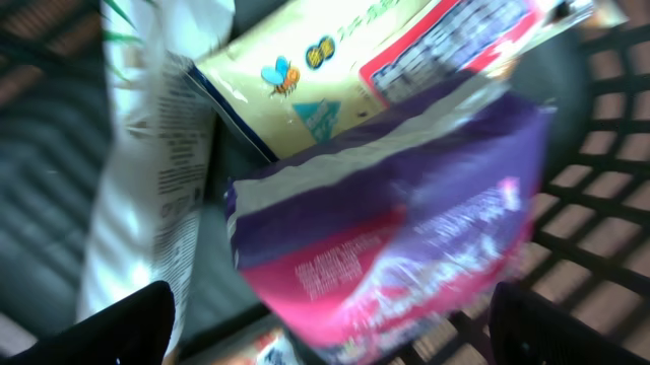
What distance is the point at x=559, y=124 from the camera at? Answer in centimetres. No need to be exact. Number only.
24
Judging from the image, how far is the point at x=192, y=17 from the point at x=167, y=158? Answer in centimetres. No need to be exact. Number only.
6
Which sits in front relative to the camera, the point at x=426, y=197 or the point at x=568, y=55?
point at x=426, y=197
